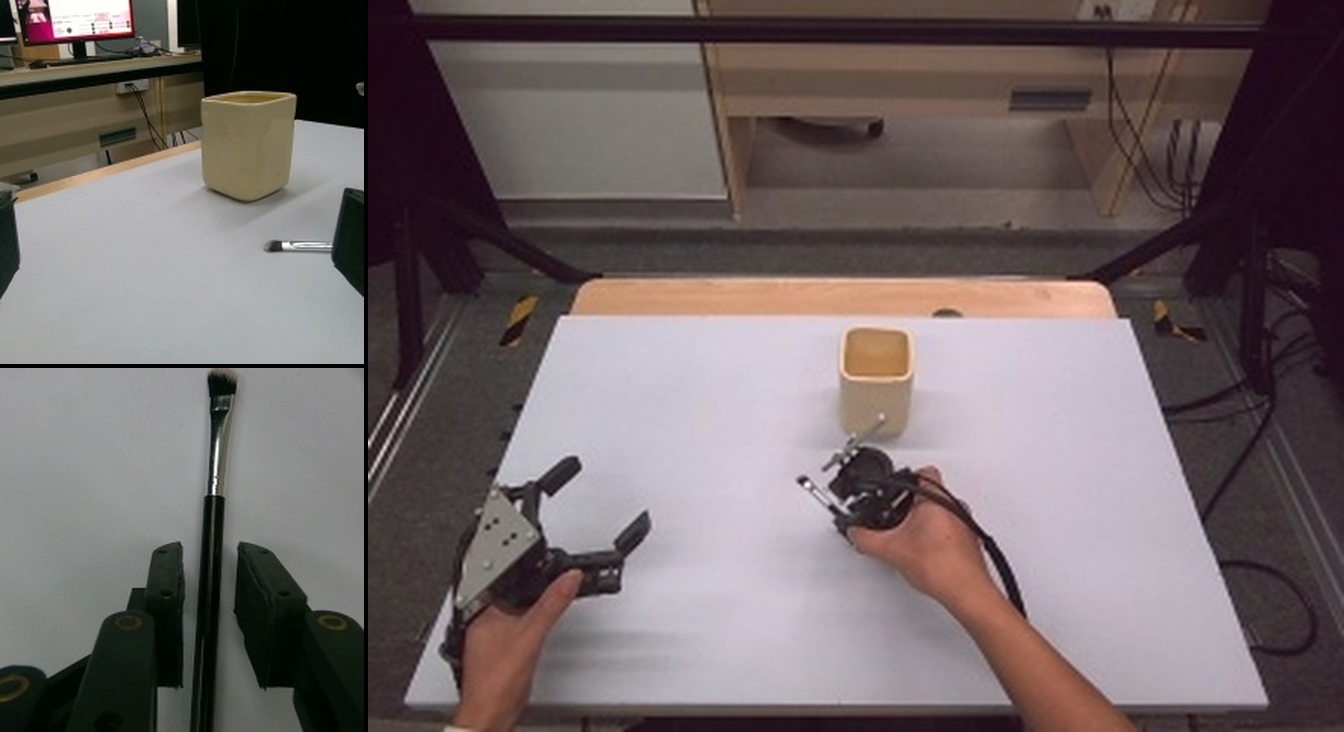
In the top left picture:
### From this photo, how wide is the cup located at (248, 143)? Measure in cm.
9.7

